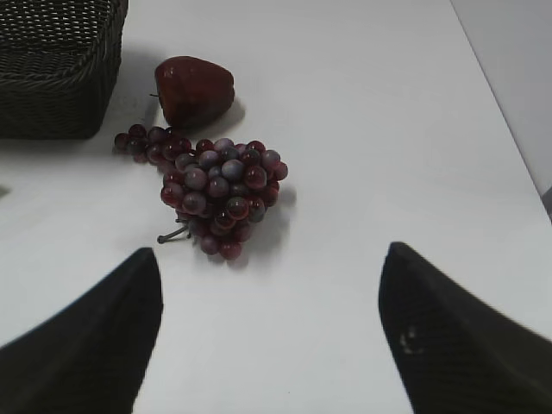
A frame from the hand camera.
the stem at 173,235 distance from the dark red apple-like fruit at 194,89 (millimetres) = 152
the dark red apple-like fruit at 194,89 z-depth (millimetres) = 434
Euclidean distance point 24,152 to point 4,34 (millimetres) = 200
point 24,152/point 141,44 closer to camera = point 24,152
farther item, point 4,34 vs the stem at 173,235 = point 4,34
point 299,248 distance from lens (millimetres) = 378
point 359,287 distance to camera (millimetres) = 353
